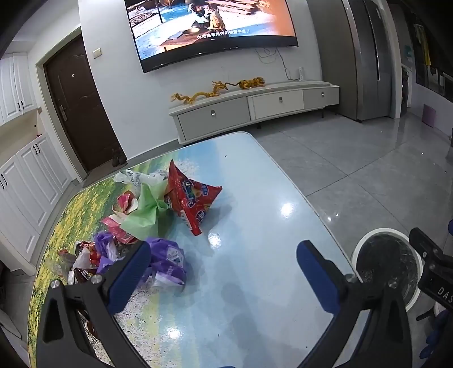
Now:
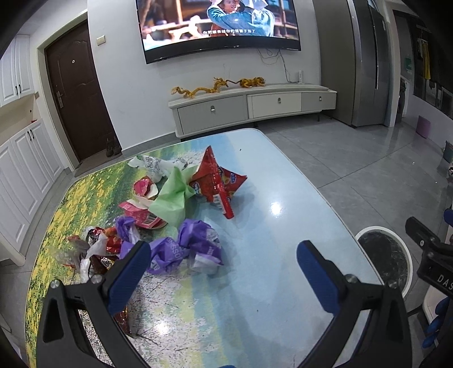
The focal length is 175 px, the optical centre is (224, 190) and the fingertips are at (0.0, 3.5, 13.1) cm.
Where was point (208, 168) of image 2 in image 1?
[173, 183]
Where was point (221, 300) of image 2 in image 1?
[184, 319]
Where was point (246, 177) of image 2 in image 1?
[220, 187]
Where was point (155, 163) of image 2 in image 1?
[136, 177]
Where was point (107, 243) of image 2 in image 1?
[90, 256]
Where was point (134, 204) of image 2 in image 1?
[115, 219]
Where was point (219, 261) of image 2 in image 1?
[179, 281]
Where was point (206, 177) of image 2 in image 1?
[172, 192]
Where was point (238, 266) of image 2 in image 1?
[204, 285]
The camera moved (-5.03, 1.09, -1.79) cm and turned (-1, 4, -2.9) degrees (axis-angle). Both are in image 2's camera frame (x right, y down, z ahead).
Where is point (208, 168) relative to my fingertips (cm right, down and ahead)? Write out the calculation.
Match in image 1: (173, 183)
Lens distortion: small
With the camera's turn undone = (173, 183) rotated by (1, -4, 2.9) degrees = (160, 177)
Disparity in x = 160 - 208 = -48 px
Pixels from centre = 160 - 224 = -64 px
Depth = (focal length * move right - pixels from centre * move ahead) / disparity = (175 * (-5.03) - (-64) * (-1.79)) / (-48) = (-880.25 - 114.56) / (-48) = -994.81 / (-48) = 20.7 cm
Right of the camera = (x - centre x) * depth / focal length = (208 - 224) * 20.7 / 175 = -1.9 cm
Down from the camera = (y - centre y) * depth / focal length = (168 - 190) * 20.7 / 175 = -2.6 cm
From the fingertips = (right, down, depth) - fingertips = (-1.9, -2.6, 20.7) - (0.0, 3.5, 13.1) = (-1.9, -6.1, 7.6) cm
Between the fingers? no
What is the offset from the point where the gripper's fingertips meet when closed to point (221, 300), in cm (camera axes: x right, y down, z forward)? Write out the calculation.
Match in image 1: (184, 319)
Lens distortion: too large to triangulate
Depth ≈ 14.5 cm
Right of the camera ≈ -0.3 cm
Down from the camera ≈ 10.6 cm
From the fingertips = (right, down, depth) - fingertips = (-0.3, 10.6, 14.5) - (0.0, 3.5, 13.1) = (-0.3, 7.1, 1.4) cm
Between the fingers? no
